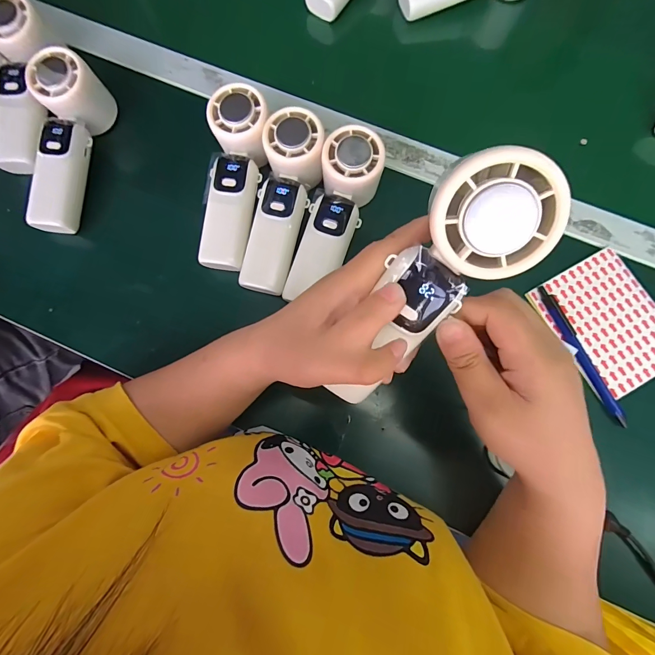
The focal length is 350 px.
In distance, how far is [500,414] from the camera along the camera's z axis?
177 millimetres

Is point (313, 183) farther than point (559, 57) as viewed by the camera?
No

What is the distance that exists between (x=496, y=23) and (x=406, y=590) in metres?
0.60

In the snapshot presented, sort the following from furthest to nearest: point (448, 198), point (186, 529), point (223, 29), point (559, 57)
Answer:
1. point (559, 57)
2. point (223, 29)
3. point (186, 529)
4. point (448, 198)

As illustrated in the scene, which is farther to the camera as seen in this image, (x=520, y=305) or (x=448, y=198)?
(x=520, y=305)

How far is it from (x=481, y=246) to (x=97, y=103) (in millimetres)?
402

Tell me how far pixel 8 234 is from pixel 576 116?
35.01 inches

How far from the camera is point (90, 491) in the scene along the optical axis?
202 millimetres

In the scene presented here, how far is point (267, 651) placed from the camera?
0.493ft

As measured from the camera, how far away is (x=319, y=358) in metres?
0.18

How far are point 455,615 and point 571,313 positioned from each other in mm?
275

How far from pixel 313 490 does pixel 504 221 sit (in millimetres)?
191

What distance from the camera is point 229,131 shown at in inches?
12.59

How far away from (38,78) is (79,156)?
6.8 cm

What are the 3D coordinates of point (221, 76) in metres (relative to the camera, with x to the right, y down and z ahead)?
(-0.119, -0.282, 0.391)

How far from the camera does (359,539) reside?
212mm

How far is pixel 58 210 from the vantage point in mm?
328

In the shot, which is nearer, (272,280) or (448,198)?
(448,198)

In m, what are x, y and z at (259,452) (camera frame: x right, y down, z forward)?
(-0.046, 0.085, 0.236)

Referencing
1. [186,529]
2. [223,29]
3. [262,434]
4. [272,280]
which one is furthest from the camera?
[223,29]

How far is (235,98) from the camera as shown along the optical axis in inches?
12.40

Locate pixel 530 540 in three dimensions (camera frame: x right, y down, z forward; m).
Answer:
(0.126, 0.132, 0.216)

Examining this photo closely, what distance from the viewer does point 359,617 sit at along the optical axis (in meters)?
0.17
